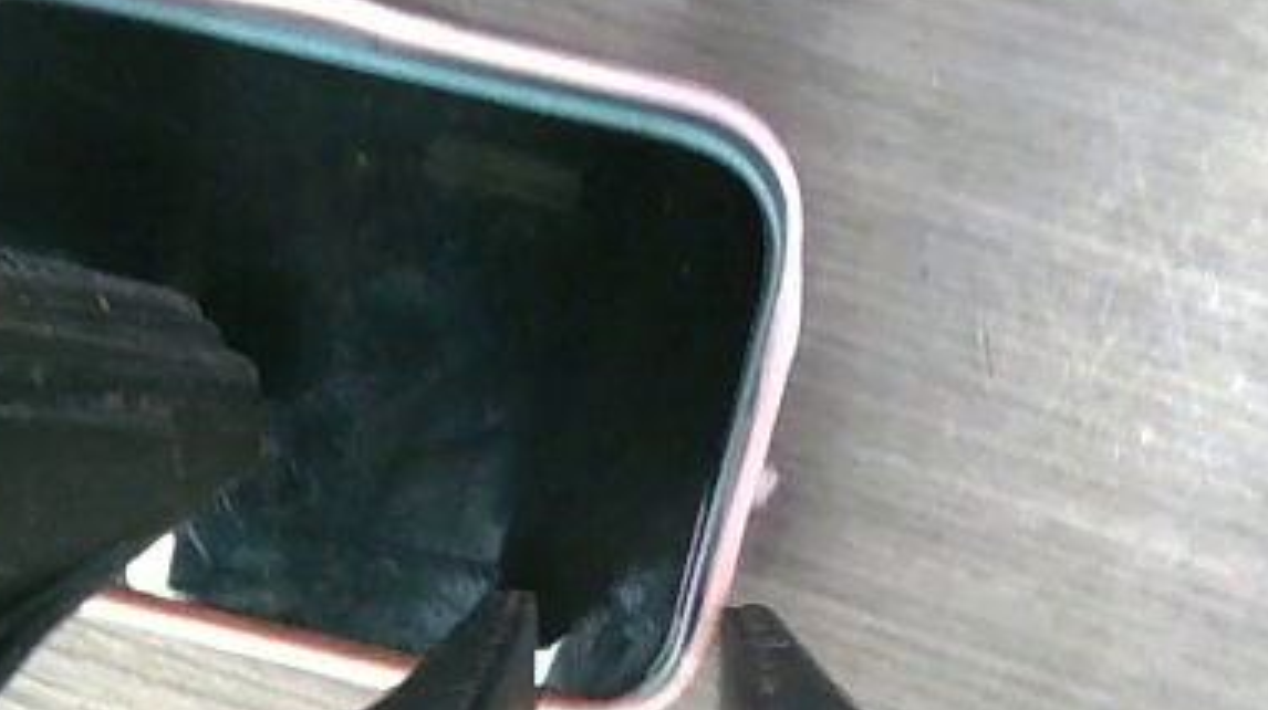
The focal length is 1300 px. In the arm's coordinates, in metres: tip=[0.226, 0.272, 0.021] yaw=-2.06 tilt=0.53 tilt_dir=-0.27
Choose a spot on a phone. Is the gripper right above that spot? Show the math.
Phone: pixel (502, 267)
Spot straight below the gripper: (626, 622)
Error right in the picture: about -0.013 m
Error up in the picture: about 0.043 m
Picture right, in the arm's axes = (cos(yaw), sin(yaw)) = (cos(-2.06), sin(-2.06)) = (-0.470, -0.883)
Picture up, in the arm's axes = (-sin(yaw), cos(yaw)) = (0.883, -0.470)
Move = error right * picture right + error up * picture up = -0.013 * (-0.470, -0.883) + 0.043 * (0.883, -0.470) = (0.044, -0.009) m
Target = tip + move = (0.226, 0.272) + (0.044, -0.009) = (0.270, 0.263) m
Length of the move = sqrt(0.044^2 + (-0.009)^2) = 0.045 m
Lined up (within 0.02 m)? 0.045 >= 0.02, so no
